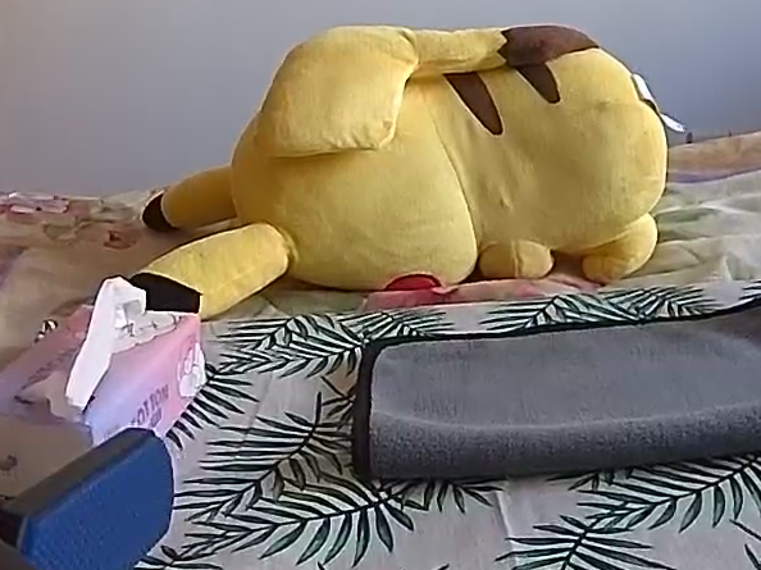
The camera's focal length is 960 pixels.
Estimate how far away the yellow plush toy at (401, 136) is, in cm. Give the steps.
True span ~ 21.7 cm
Edge pixels: (392, 28), (413, 274)
Apparent span = sqrt((413 - 392)**2 + (274 - 28)**2) = 247 px
Depth = focal length * true span / apparent span = 960 * 21.7 / 247 = 84.3 cm
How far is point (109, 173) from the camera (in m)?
1.86
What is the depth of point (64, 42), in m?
1.77
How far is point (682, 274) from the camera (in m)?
0.85
